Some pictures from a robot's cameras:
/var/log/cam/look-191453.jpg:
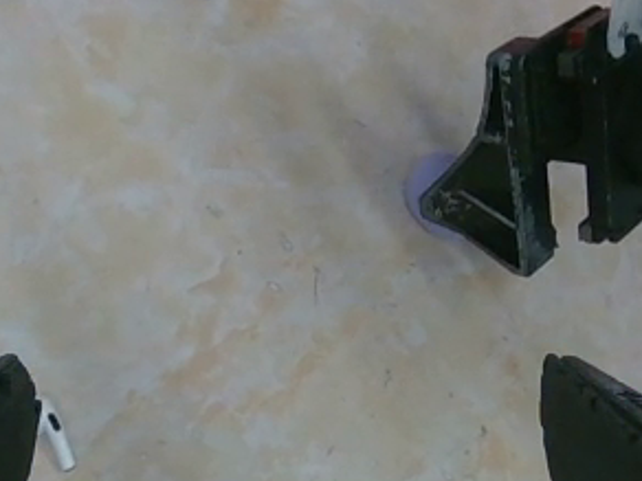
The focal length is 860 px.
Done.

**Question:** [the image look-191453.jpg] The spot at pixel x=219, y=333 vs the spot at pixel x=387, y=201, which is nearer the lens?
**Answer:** the spot at pixel x=219, y=333

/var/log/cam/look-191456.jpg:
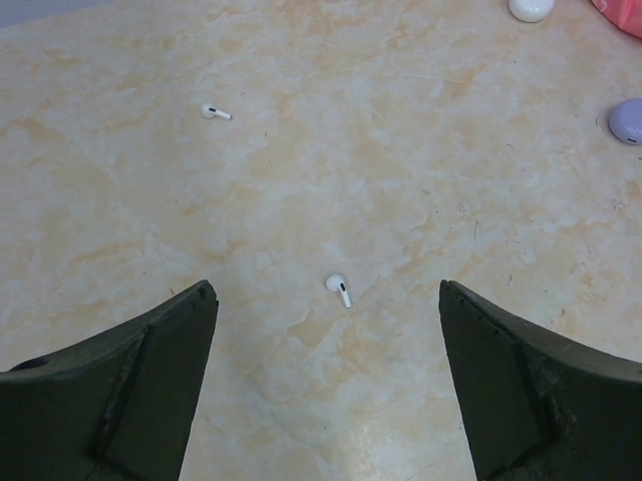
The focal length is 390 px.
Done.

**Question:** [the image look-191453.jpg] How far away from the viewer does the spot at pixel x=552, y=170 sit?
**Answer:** about 51.0 centimetres

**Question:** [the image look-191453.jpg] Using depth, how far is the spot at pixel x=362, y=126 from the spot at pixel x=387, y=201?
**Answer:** about 4.6 centimetres

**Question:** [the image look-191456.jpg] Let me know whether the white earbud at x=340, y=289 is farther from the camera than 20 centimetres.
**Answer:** yes

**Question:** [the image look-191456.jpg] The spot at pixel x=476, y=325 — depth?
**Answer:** about 11.1 centimetres

